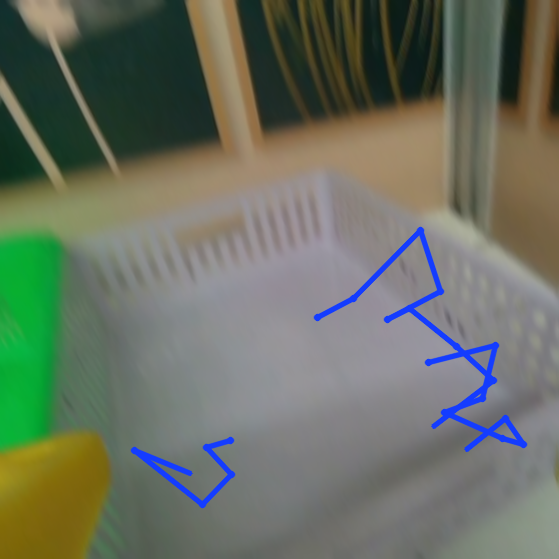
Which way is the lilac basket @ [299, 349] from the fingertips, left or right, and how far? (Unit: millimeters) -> Left by 20mm
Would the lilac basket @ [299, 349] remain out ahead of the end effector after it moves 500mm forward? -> No
